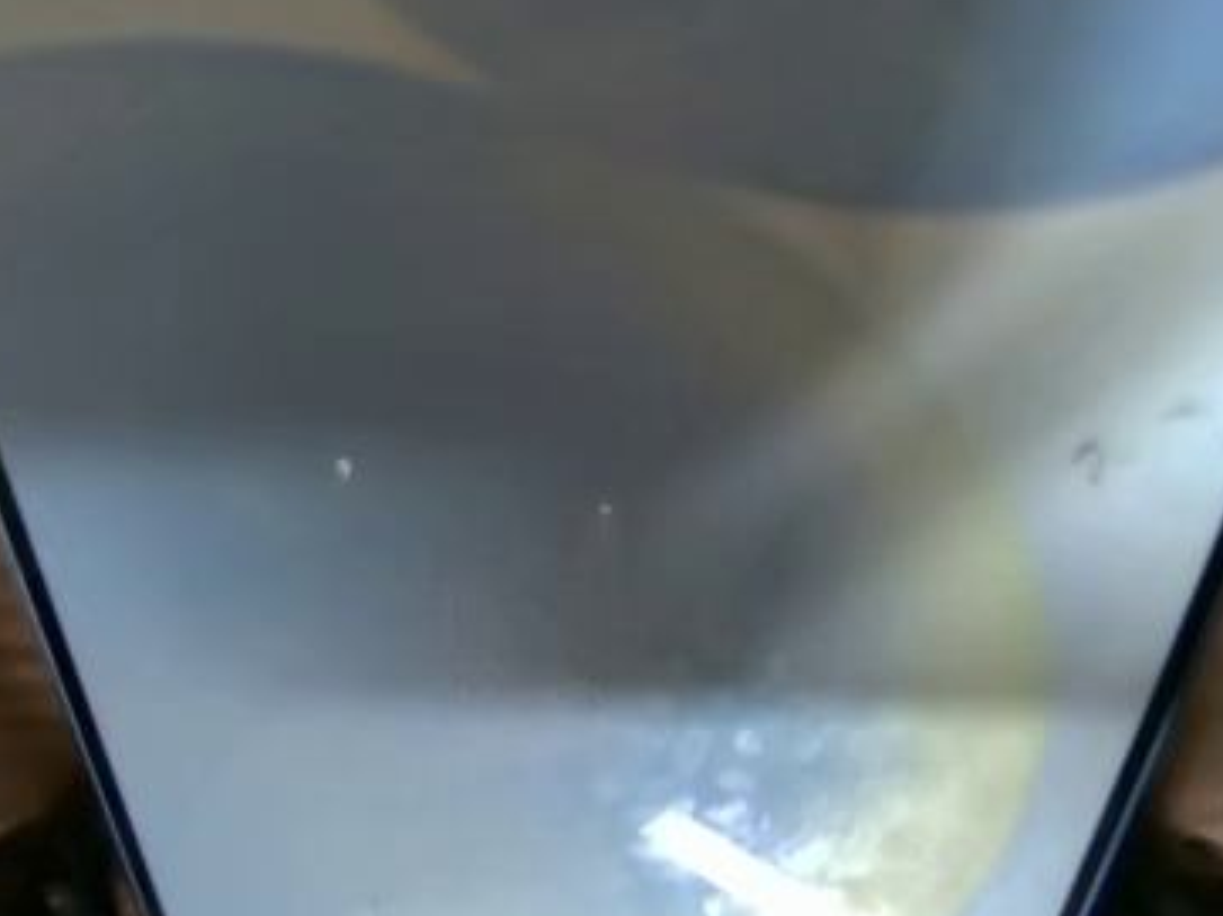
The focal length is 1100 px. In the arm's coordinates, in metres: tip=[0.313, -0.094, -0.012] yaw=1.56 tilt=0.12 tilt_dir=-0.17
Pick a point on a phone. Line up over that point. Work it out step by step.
Phone: pixel (636, 272)
Where the gripper would land: (604, 863)
Offset right in the picture ≈ 0.001 m
Offset up in the picture ≈ 0.056 m
Picture right, in the arm's axes = (cos(yaw), sin(yaw)) = (cos(1.56), sin(1.56)) = (0.011, 1.000)
Picture up, in the arm's axes = (-sin(yaw), cos(yaw)) = (-1.000, 0.011)
Move = offset right · picture right + offset up · picture up = 0.001 · (0.011, 1.000) + 0.056 · (-1.000, 0.011) = (-0.056, 0.002) m
Target = tip + move = (0.313, -0.094) + (-0.056, 0.002) = (0.257, -0.092) m
Distance to move = √((-0.056)² + 0.002²) = 0.056 m
Lined up before the move (within 0.02 m)? 0.056 ≥ 0.02, so no
